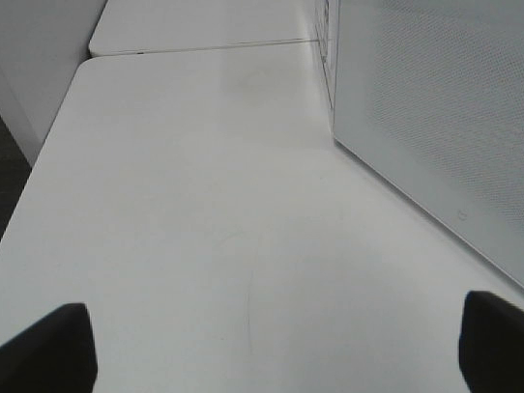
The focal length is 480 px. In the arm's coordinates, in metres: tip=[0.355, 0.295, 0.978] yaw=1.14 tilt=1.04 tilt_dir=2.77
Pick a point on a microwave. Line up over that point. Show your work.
Microwave: at (454, 89)
Where the gripper would land: below the image
Error right in the image ~ 0.127 m
Error up in the image ~ 0.232 m
Image right, in the arm's axes = (cos(yaw), sin(yaw)) = (cos(1.14), sin(1.14)) = (0.418, 0.909)
Image up, in the arm's axes = (-sin(yaw), cos(yaw)) = (-0.909, 0.418)
Move = error right * image right + error up * image up = 0.127 * (0.418, 0.909) + 0.232 * (-0.909, 0.418) = (-0.158, 0.212) m
New position = tip + move = (0.355, 0.295) + (-0.158, 0.212) = (0.197, 0.507) m
Distance to move = sqrt((-0.158)**2 + 0.212**2) = 0.264 m
Already lined up (within 0.02 m)? 0.264 >= 0.02, so no
